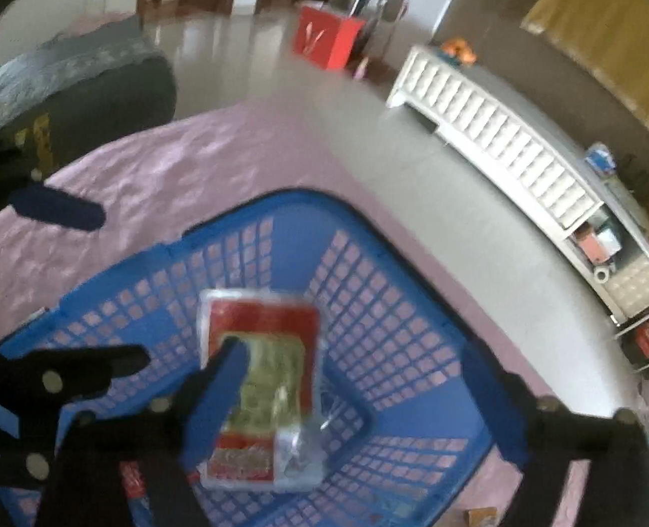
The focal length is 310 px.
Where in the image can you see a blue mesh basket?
(303, 203)

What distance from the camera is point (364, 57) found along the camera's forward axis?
59.26 inches

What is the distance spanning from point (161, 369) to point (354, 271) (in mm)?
164

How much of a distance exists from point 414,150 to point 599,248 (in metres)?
0.980

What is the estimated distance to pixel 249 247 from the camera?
180 millimetres

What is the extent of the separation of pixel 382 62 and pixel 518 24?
2.928 ft

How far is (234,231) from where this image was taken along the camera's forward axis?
159 mm

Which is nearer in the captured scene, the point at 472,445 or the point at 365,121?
the point at 472,445

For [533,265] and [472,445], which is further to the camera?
[533,265]

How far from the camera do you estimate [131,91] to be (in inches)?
18.33

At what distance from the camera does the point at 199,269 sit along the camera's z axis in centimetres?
16.1

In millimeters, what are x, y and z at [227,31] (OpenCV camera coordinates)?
(-770, -1692, 1706)

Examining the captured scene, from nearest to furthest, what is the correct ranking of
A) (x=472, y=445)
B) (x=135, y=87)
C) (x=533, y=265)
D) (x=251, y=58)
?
(x=472, y=445) < (x=135, y=87) < (x=533, y=265) < (x=251, y=58)

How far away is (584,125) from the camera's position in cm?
96.7

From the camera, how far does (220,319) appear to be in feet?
0.603

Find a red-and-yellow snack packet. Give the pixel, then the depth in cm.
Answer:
(261,378), 18.6 cm

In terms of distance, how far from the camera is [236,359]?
0.107 meters

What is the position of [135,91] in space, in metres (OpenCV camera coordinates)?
(-0.401, -0.347, 0.473)

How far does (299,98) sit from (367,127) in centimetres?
35.9
